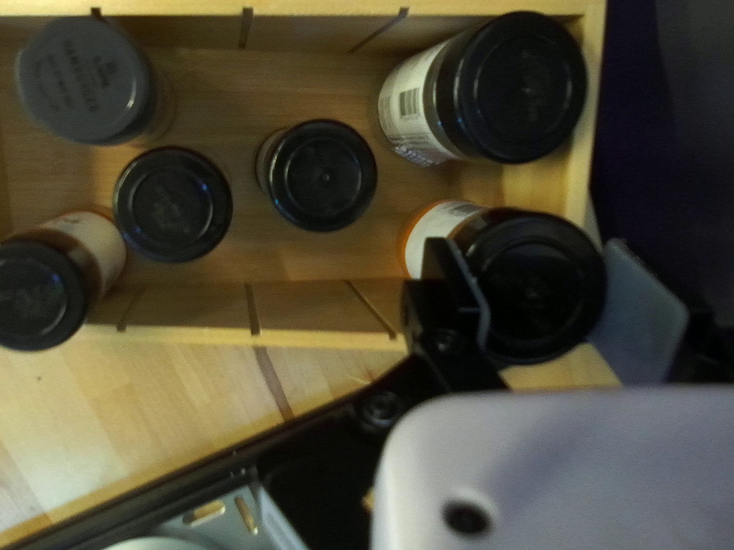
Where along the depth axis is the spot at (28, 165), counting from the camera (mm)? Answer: 273
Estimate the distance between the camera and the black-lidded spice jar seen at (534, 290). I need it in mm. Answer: 154
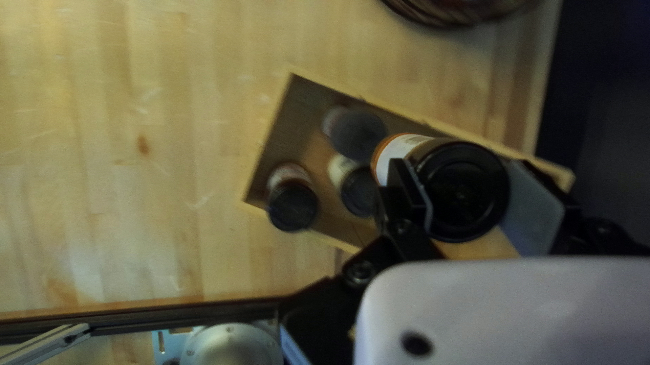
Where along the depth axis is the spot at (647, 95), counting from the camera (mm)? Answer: 469
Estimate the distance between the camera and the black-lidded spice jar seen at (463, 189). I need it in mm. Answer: 150
